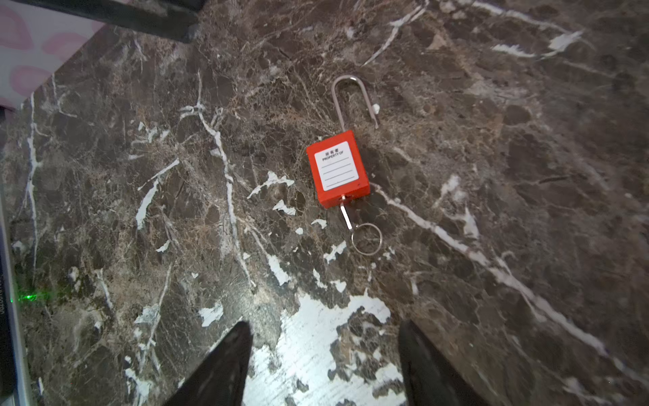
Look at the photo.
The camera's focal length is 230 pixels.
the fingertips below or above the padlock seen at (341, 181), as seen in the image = below
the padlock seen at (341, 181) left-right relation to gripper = right
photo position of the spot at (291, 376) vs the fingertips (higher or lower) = lower
